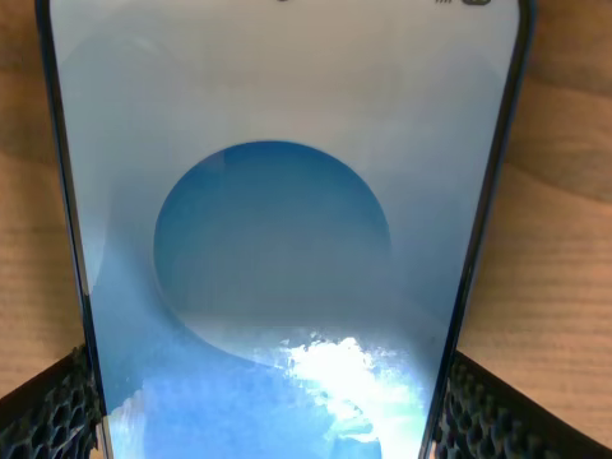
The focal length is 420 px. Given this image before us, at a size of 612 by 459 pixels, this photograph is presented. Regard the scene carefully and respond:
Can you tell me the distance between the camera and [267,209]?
0.243 ft

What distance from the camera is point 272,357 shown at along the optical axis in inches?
3.35

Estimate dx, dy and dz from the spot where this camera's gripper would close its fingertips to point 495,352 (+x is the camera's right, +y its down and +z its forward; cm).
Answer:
(5.2, -0.6, 0.3)

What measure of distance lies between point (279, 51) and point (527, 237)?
6.1 cm

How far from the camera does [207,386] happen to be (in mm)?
87

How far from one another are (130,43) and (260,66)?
21 millimetres

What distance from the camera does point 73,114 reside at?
2.59 inches

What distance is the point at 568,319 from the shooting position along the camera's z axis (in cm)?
9.6

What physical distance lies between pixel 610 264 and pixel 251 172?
7.7cm

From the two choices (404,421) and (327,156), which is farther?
(404,421)

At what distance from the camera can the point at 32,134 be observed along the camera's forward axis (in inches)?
2.87

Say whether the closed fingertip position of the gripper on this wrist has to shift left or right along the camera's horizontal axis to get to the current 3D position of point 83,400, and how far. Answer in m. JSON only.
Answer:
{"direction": "left", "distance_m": 0.039}

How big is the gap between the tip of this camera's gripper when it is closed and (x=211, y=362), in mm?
16

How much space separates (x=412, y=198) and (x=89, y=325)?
0.068 meters

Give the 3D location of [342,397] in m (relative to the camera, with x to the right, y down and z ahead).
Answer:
(0.008, 0.036, 0.089)

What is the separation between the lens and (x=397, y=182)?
7.4 centimetres

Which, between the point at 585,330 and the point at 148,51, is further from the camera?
the point at 585,330

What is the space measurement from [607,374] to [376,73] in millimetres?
90

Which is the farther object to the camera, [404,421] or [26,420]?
[404,421]

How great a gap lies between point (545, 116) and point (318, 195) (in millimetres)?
44

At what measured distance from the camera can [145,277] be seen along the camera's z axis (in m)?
0.077

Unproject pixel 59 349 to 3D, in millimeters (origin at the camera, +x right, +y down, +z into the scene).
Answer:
(-57, 28, 91)

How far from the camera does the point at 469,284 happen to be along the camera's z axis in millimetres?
85

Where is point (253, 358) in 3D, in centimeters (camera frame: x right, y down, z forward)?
(-1.1, 2.7, 8.5)
